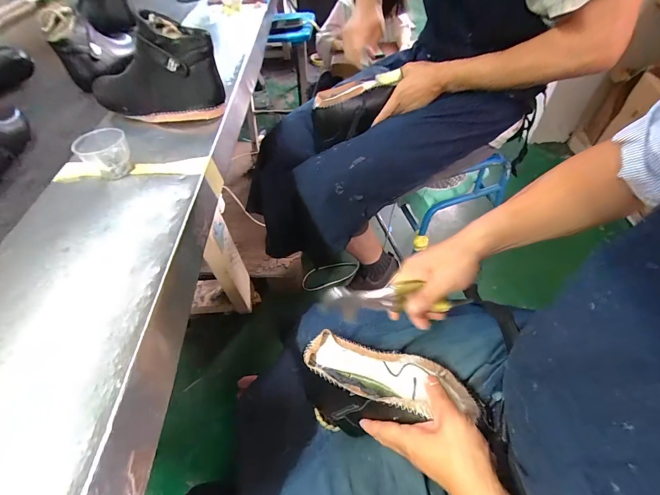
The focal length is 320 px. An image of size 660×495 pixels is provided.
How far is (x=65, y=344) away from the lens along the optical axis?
12.46 inches

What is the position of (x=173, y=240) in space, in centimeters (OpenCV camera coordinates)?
(-18.5, -0.8, 38.6)

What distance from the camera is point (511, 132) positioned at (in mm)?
684

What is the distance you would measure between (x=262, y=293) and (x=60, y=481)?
790mm

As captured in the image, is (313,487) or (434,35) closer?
(313,487)

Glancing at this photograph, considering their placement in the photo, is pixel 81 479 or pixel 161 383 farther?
pixel 161 383

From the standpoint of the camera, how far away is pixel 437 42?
621 millimetres

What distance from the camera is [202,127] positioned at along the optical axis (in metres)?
0.550

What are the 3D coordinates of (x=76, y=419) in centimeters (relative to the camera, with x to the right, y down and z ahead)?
(-21.1, 14.3, 27.6)

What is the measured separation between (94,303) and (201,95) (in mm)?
377

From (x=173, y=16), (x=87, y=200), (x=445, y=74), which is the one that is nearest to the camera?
(x=87, y=200)

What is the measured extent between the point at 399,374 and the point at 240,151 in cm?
115.9

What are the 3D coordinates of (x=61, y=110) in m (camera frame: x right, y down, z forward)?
(-0.521, -0.266, 0.635)

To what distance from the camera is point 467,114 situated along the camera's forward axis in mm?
612

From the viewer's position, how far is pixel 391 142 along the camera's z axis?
652 mm

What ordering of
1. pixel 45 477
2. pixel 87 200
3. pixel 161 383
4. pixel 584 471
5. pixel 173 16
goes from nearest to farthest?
1. pixel 584 471
2. pixel 45 477
3. pixel 161 383
4. pixel 87 200
5. pixel 173 16

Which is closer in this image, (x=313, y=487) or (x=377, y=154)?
(x=313, y=487)

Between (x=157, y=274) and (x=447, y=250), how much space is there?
0.330 m

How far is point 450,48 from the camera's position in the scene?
24.73 inches

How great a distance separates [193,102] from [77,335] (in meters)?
0.413

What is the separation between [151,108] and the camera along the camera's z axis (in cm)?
55.9

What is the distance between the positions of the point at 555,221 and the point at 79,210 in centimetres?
59.6

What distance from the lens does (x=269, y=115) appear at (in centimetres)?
122.0
